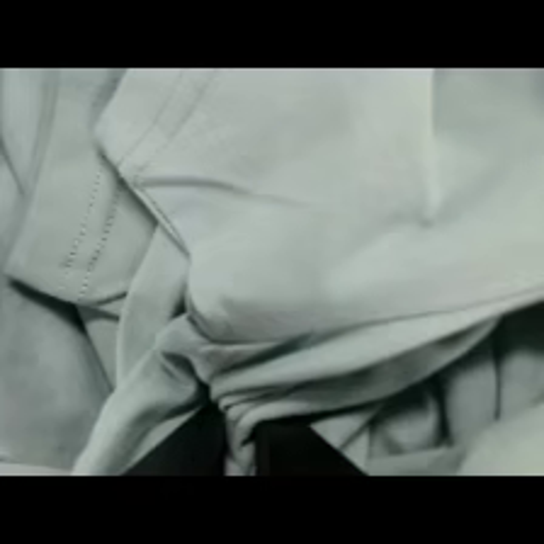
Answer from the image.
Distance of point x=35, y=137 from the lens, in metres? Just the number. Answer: 0.157
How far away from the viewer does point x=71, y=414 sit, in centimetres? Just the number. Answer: 16.4
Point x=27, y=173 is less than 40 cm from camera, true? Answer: yep
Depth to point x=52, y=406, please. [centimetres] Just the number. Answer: 16.3
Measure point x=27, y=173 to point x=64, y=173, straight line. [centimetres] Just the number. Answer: 1.2
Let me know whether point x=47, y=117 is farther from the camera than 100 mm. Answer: yep
